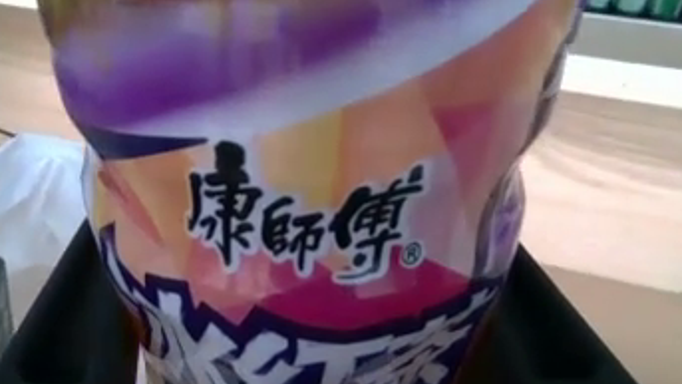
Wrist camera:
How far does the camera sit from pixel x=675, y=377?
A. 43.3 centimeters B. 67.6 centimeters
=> A
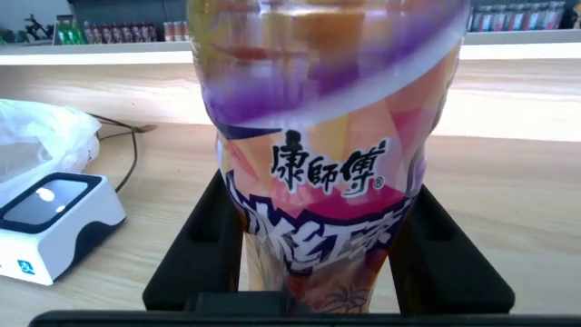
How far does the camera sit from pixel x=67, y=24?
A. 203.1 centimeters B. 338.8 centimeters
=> A
